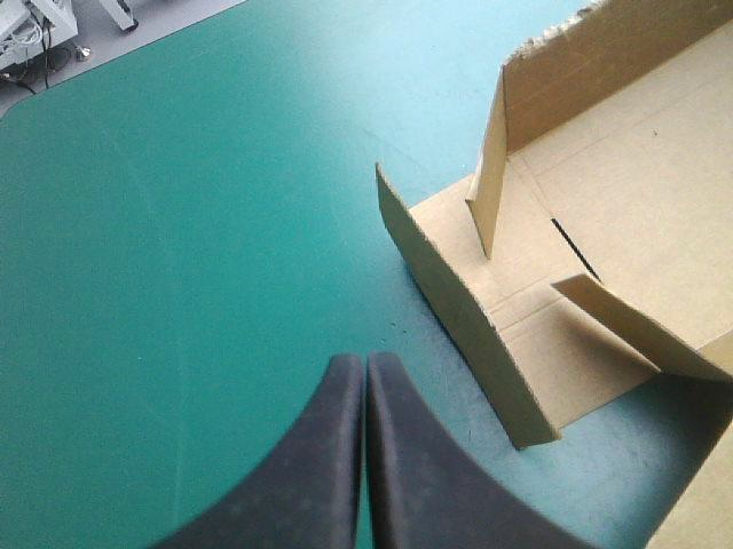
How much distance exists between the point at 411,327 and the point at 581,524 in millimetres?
151

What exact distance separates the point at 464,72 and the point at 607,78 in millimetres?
125

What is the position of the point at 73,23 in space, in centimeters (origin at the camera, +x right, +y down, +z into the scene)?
(-70.3, -54.7, 140.0)

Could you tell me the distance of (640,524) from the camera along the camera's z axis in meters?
0.31

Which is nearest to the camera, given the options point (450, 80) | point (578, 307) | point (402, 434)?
point (402, 434)

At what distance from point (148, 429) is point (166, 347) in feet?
0.20

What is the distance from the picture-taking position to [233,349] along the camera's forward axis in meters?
0.42

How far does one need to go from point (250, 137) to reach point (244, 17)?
6.34 inches

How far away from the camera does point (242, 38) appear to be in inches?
22.59

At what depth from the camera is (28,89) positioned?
4.679 ft

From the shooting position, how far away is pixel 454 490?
70 millimetres

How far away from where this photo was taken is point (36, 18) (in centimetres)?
136.3

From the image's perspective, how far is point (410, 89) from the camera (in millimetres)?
491

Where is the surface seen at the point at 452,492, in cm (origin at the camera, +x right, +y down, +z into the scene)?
(1.1, 3.0, 6.9)

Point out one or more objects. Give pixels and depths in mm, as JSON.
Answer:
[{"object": "table", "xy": [171, 286], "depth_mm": 454}]

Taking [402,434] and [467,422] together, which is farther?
[467,422]

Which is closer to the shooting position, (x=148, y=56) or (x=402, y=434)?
(x=402, y=434)

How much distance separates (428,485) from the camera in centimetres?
7.1
